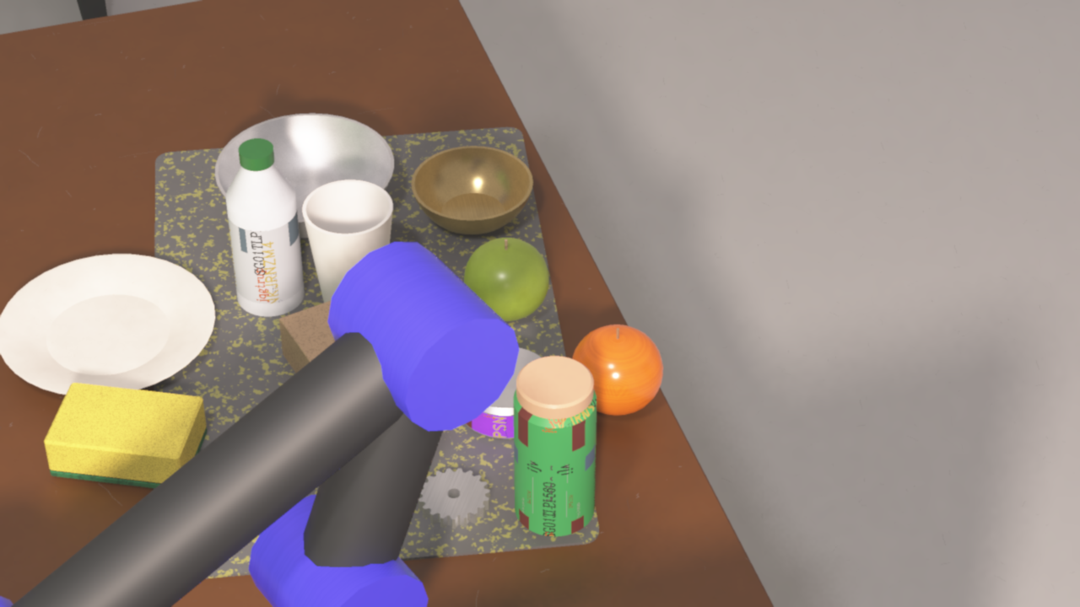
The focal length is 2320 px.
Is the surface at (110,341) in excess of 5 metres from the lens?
no

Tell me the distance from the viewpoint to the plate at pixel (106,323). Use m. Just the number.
2.05

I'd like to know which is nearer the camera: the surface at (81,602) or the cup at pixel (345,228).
surface at (81,602)

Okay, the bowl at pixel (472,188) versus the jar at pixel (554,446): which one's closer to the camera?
jar

